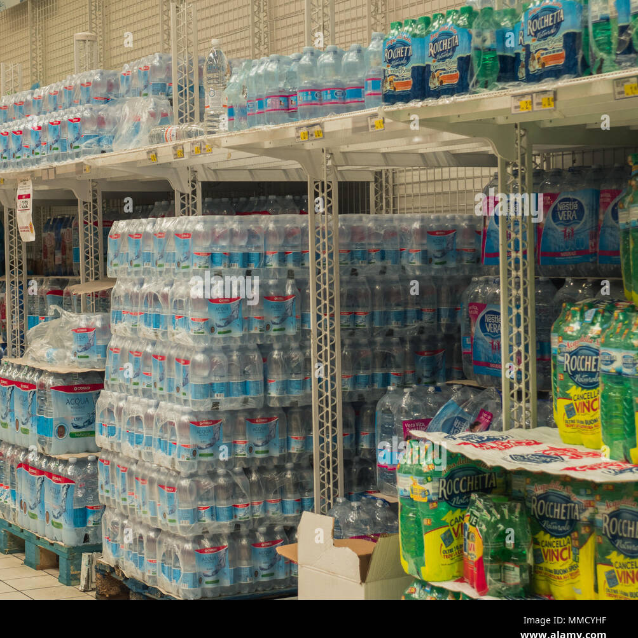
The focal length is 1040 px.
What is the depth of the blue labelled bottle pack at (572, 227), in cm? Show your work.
Edges: (568, 190), (568, 265)
True size ≈ 31.7 cm
Size in pixels = 265 − 190 = 75 px
Distance = focal length × true size ÷ size in pixels = 1040 × 31.7 ÷ 75 = 439.6 cm
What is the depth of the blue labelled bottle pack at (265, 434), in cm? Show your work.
Edges: (262, 412), (262, 458)
True size ≈ 23.8 cm
Size in pixels = 458 − 412 = 46 px
Distance = focal length × true size ÷ size in pixels = 1040 × 23.8 ÷ 46 = 538.1 cm
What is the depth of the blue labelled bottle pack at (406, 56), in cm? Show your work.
Edges: (404, 20), (403, 102)
True size ≈ 30.1 cm
Size in pixels = √((404 − 403)² + (102 − 20)²) = 82 px
Distance = focal length × true size ÷ size in pixels = 1040 × 30.1 ÷ 82 = 381.8 cm
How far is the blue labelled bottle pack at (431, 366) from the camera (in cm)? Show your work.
Edges: (429, 349), (429, 384)
True size ≈ 18.7 cm
Size in pixels = 384 − 349 = 35 px
Distance = focal length × true size ÷ size in pixels = 1040 × 18.7 ÷ 35 = 555.7 cm
